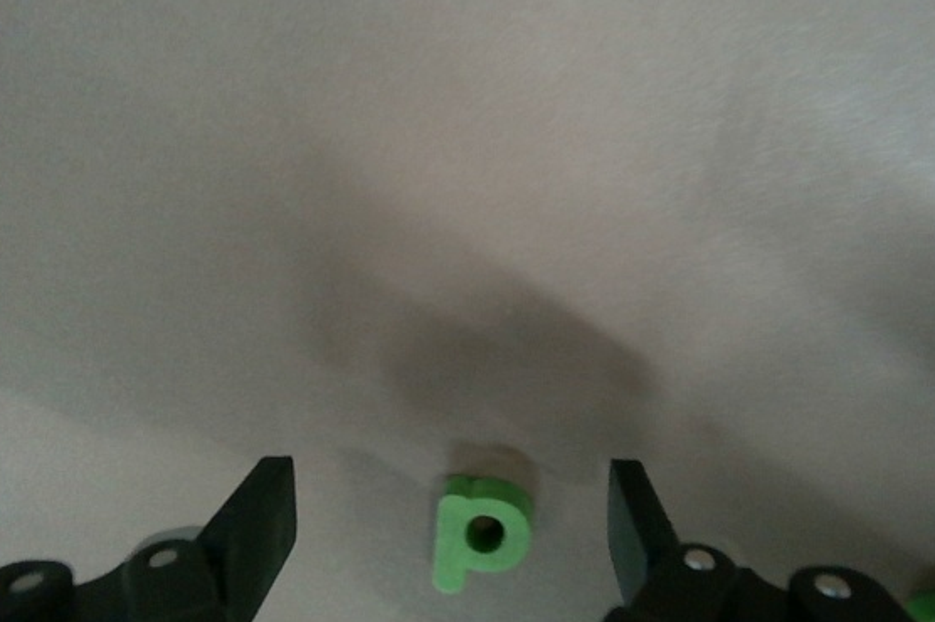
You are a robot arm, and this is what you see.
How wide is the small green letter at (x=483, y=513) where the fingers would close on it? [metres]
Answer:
0.023 meters
